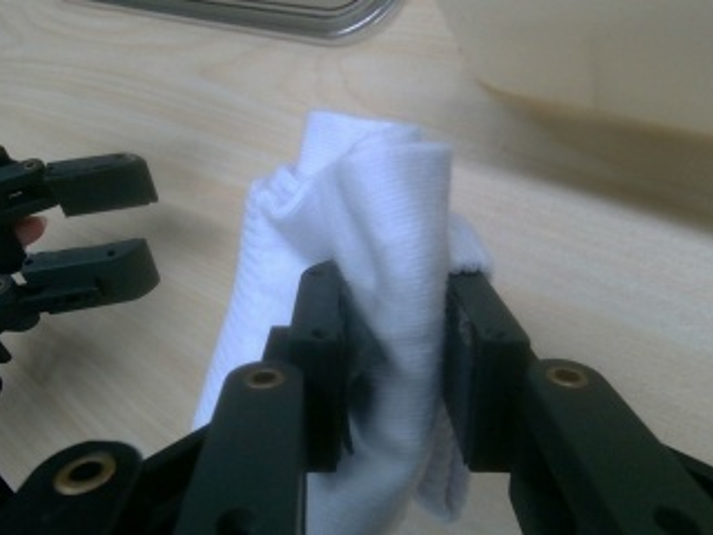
Please tell me the depth of the point at column 370, row 108 as seen from the camera. (in cm) Just the number. Answer: 20.5
Tell me the distance from the camera to the point at column 355, row 112. (in cm) Just the number. Answer: 20.8
Now find how far the point at column 662, row 47 is from the point at column 397, row 435. (in cm) Just the number. Answer: 10.9
Which of the two, the point at column 397, row 435 or the point at column 206, row 215, is further from the camera? Answer: point at column 206, row 215
